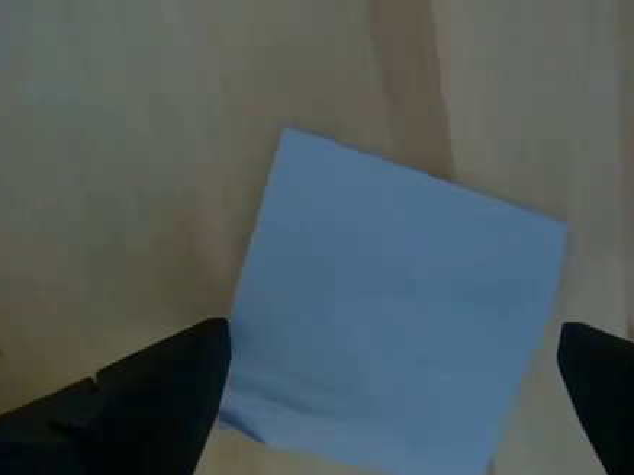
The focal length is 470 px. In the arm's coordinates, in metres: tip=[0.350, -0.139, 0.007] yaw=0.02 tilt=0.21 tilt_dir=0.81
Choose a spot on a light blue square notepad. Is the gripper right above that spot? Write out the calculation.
Light blue square notepad: pixel (390, 356)
Going straight down, the gripper lands at: (393, 330)
Error right in the picture ≈ -0.001 m
Error up in the picture ≈ -0.007 m
Picture right, in the arm's axes = (cos(yaw), sin(yaw)) = (cos(0.02), sin(0.02)) = (1.000, 0.020)
Picture up, in the arm's axes = (-sin(yaw), cos(yaw)) = (-0.020, 1.000)
Move = error right × picture right + error up × picture up = -0.001 × (1.000, 0.020) + (-0.007) × (-0.020, 1.000) = (-0.001, -0.007) m
Target = tip + move = (0.350, -0.139) + (-0.001, -0.007) = (0.349, -0.146) m
Distance to move = √((-0.001)² + (-0.007)²) = 0.007 m
Lined up (within 0.02 m)? 0.007 < 0.02, so yes
